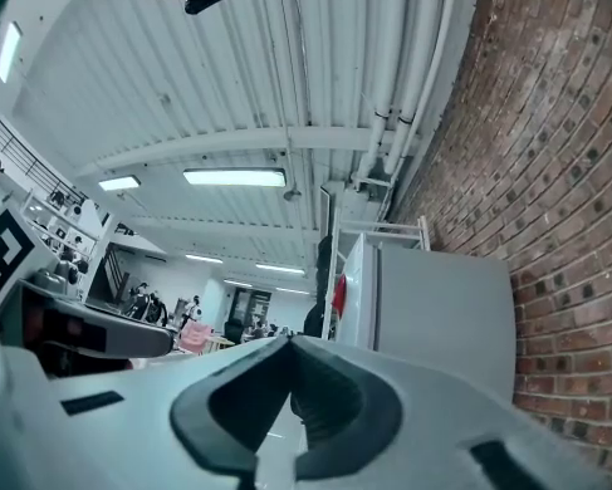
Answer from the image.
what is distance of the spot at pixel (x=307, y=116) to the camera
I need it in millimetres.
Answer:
1575mm
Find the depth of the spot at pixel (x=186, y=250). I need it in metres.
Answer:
4.393m
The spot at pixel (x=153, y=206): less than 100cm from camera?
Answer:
no
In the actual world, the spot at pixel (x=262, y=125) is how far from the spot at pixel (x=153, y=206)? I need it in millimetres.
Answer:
3265mm
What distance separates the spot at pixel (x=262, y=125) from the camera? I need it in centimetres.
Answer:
166.6cm
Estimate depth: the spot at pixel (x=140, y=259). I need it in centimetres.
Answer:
460.9cm
